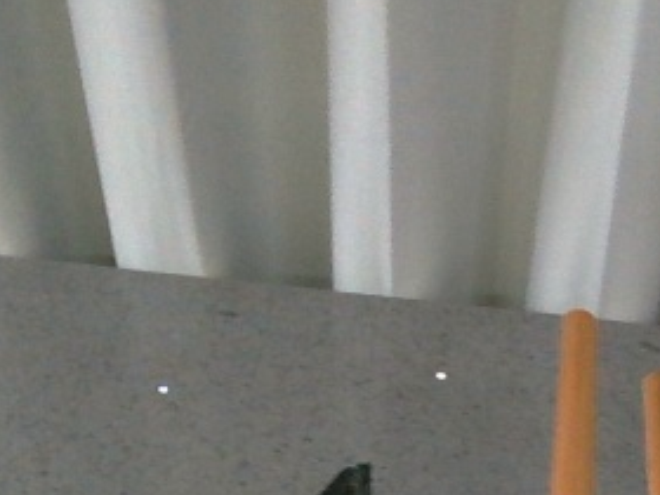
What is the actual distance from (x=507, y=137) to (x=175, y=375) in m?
0.259

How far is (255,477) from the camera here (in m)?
0.508

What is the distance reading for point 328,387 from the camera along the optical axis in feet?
1.880

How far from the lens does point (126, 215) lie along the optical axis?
2.201 ft

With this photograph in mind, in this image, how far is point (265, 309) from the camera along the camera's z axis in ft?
2.140

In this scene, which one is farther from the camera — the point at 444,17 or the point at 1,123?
the point at 1,123

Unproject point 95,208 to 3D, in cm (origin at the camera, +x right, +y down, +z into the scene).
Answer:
(-16.8, -2.7, 70.8)

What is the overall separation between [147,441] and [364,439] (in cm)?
12.2

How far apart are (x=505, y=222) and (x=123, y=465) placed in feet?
0.969

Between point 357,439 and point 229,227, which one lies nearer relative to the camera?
point 357,439

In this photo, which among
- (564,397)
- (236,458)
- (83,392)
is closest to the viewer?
(564,397)

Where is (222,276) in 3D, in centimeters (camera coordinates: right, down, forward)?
(-7.6, 2.2, 69.4)

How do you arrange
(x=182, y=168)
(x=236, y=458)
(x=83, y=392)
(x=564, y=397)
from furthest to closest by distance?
(x=182, y=168), (x=83, y=392), (x=236, y=458), (x=564, y=397)

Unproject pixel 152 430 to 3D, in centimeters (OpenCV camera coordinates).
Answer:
(-10.1, 10.5, 54.7)

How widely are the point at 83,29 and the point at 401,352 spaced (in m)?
0.276

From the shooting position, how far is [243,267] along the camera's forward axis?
2.295 feet

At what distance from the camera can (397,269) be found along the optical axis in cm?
63.2

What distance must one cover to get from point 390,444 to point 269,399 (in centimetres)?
8.2

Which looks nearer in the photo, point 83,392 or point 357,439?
point 357,439

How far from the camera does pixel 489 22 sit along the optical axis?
1.848 ft

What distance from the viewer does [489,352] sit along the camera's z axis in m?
0.599

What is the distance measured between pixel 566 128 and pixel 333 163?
0.489ft

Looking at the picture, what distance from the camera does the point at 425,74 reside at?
0.563 m
